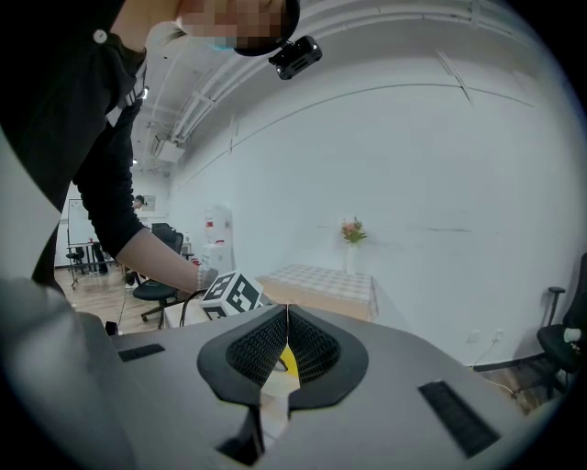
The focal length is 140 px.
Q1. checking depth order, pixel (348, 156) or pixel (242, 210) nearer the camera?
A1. pixel (348, 156)

